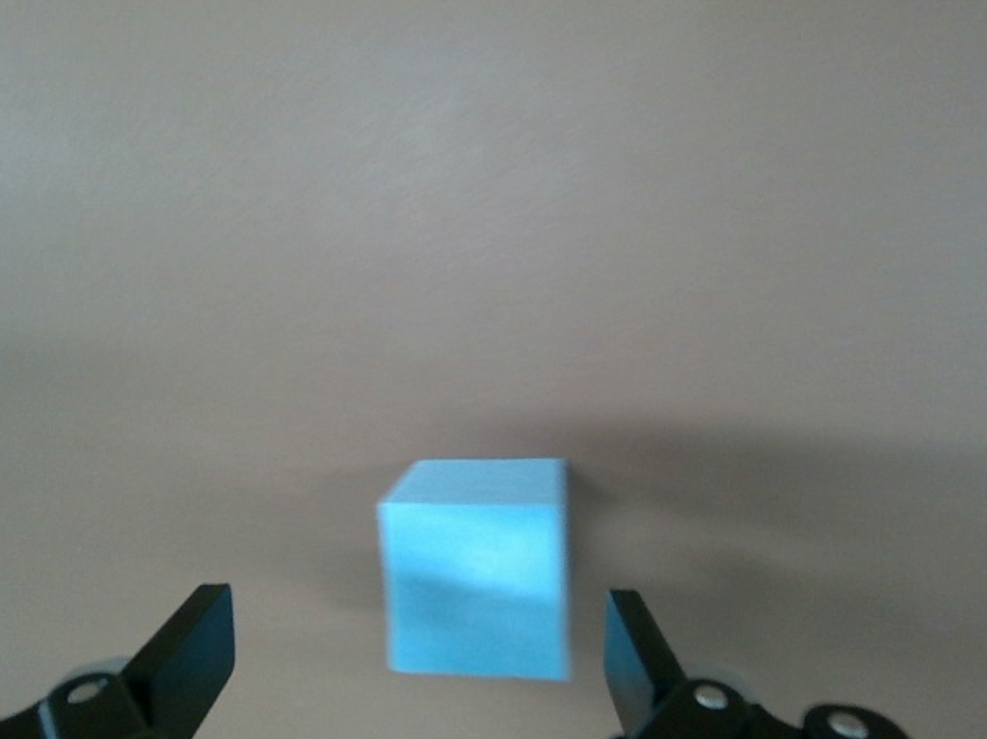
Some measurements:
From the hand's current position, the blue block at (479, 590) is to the right.
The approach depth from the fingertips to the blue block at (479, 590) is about 38 mm.
